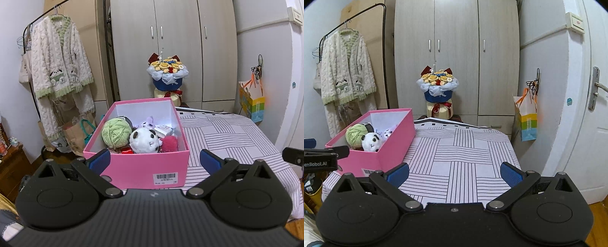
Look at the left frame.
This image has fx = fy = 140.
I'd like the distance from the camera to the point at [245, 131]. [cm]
I'd say 46.0 cm.
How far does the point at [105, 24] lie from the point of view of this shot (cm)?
Roughly 72.8 cm from the viewpoint.
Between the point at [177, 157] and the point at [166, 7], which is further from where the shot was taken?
The point at [166, 7] is farther.
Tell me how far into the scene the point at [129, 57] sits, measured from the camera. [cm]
Maybe 102.9 cm.
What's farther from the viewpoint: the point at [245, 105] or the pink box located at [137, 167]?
The point at [245, 105] is the farther one.
